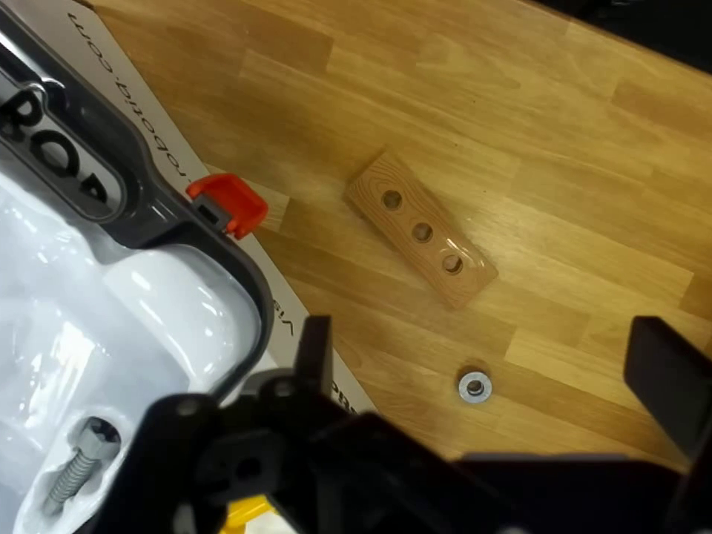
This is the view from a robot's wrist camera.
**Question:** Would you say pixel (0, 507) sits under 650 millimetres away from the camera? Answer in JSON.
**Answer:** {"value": true}

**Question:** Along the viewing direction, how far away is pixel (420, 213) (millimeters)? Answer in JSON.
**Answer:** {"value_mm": 370}

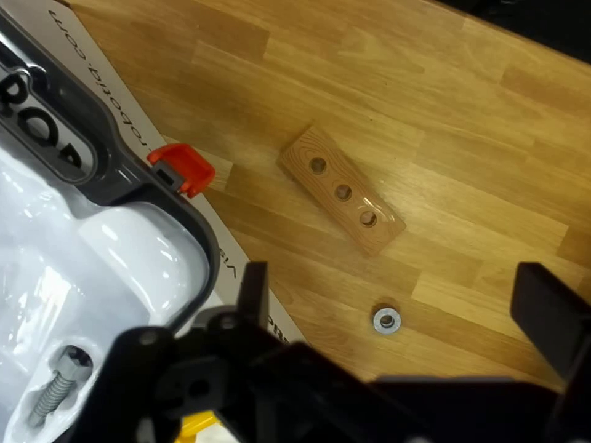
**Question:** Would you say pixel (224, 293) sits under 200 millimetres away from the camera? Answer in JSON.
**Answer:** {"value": false}

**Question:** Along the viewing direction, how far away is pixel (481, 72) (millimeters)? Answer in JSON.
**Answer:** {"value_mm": 353}

